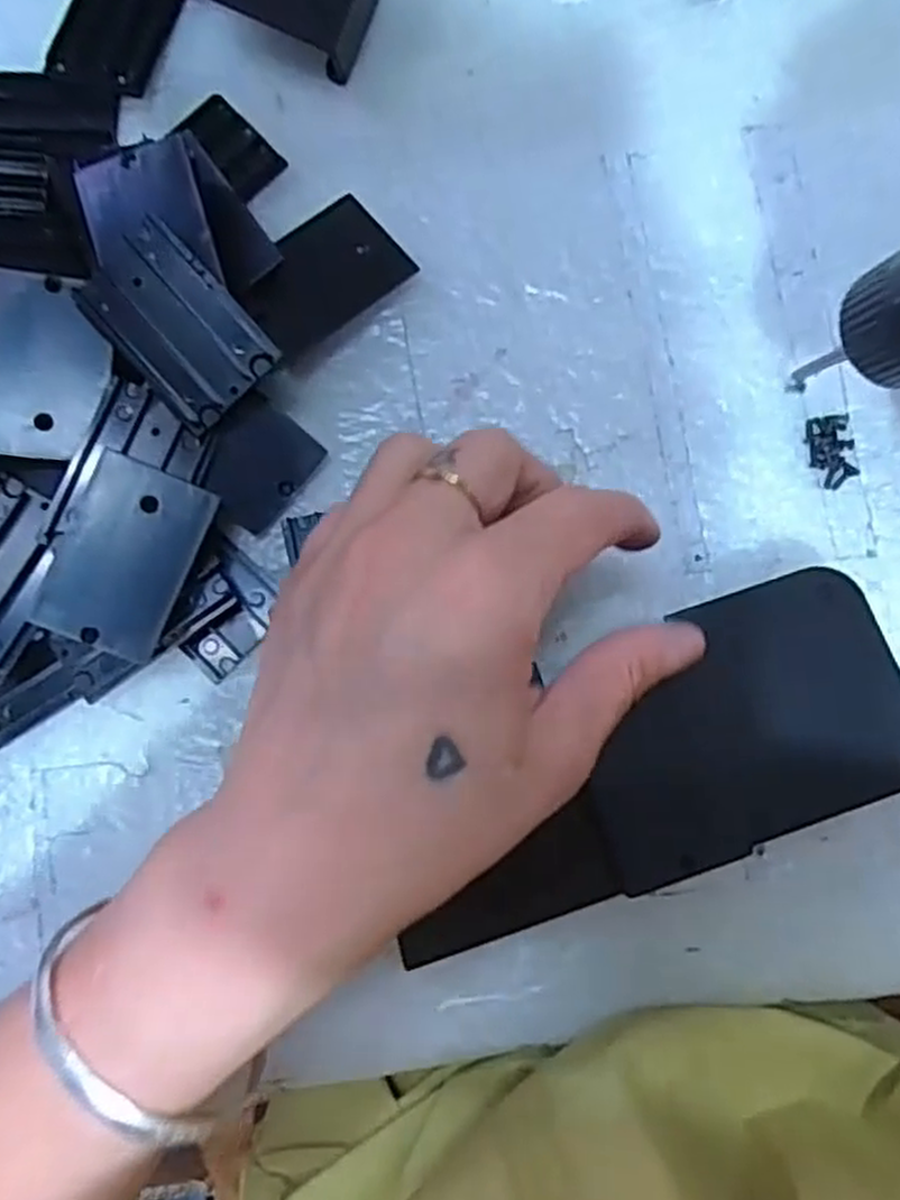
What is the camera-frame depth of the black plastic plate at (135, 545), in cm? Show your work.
Opposite edges: (152, 466), (75, 641)
Physical size across the line of sight ≈ 5.6 cm
Size in the image = √((152 − 75)² + (641 − 466)²) = 191 px
Focal length ≈ 860 px
Distance from the camera = focal length × physical size ÷ size in the image = 860 × 5.6 ÷ 191 = 25.2 cm
